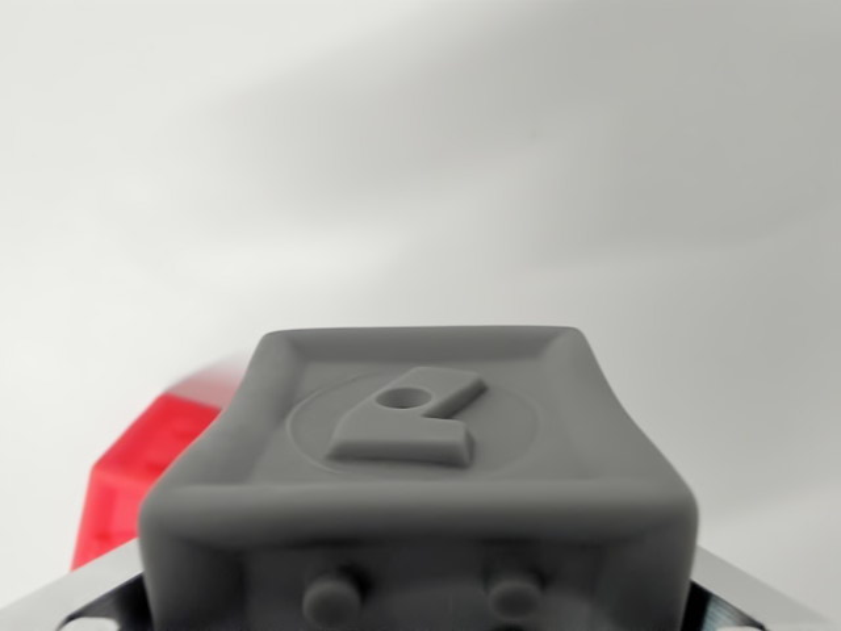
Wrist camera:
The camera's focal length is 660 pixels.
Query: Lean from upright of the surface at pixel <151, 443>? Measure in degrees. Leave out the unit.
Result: 0
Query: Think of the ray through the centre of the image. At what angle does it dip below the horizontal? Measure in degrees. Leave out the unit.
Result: 73
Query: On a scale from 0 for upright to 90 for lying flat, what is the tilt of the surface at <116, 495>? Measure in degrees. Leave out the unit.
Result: 83
